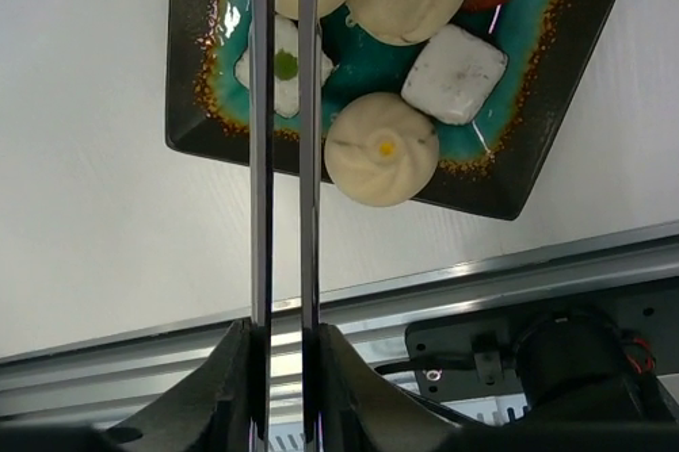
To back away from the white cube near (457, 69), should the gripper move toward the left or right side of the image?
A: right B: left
B

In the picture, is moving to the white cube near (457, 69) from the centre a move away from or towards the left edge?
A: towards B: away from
B

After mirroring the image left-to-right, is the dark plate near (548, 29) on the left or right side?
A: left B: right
A

